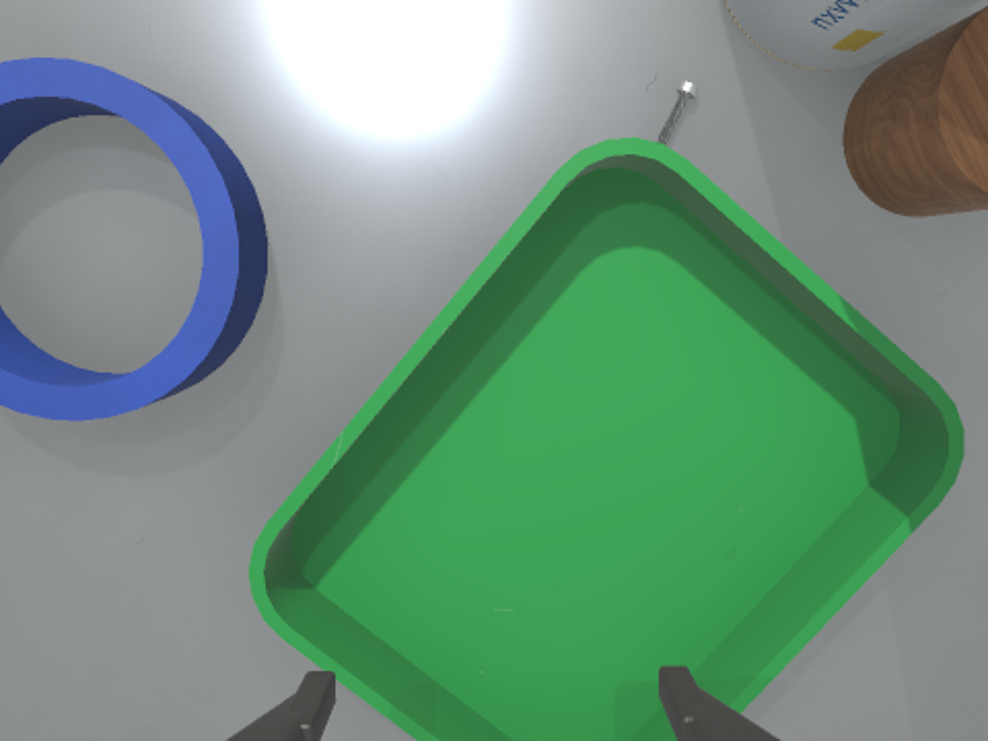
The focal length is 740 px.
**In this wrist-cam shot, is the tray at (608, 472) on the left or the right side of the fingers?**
right

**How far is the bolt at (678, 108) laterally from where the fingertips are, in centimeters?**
right: 5.2 centimeters

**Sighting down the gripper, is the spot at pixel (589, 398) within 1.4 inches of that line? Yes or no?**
no

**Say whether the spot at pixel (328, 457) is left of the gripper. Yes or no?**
yes

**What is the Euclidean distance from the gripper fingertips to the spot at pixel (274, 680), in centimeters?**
11.8 centimeters

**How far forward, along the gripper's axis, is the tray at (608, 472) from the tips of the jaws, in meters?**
0.074 meters

